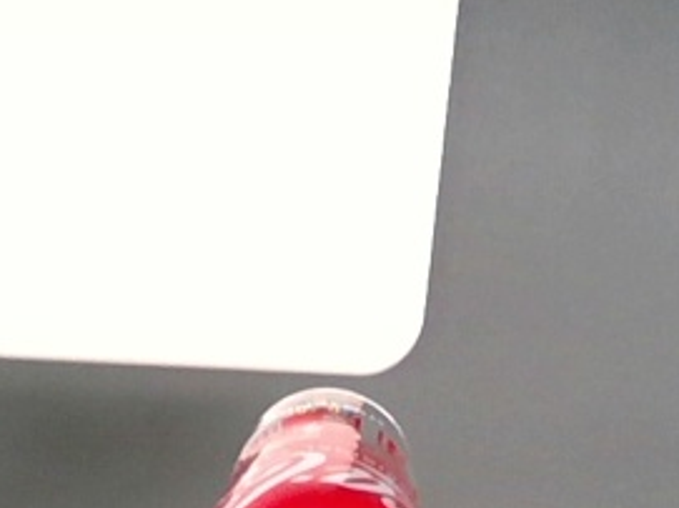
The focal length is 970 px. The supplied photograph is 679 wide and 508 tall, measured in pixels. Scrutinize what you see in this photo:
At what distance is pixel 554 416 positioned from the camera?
0.575m

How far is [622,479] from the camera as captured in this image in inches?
23.20

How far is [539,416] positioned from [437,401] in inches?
2.60

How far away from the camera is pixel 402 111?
531 millimetres

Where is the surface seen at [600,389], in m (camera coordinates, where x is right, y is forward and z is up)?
(0.158, 0.579, -0.082)

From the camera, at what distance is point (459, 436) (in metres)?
0.564

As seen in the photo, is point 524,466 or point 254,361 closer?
point 254,361

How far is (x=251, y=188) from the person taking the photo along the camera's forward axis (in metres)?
0.520

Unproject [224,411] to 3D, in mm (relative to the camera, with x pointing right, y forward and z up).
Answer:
(-64, 533, -88)

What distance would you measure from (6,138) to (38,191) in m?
0.030

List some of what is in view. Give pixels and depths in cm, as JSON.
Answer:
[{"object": "cream-beige rectangular tray", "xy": [46, 81], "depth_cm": 49.3}]

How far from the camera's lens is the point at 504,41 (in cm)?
53.7

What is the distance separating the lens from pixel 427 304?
550 mm

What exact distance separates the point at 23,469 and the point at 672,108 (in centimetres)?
41.6

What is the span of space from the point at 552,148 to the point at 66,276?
0.276 meters

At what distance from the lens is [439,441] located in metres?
0.561

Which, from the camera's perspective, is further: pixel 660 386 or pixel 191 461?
pixel 660 386
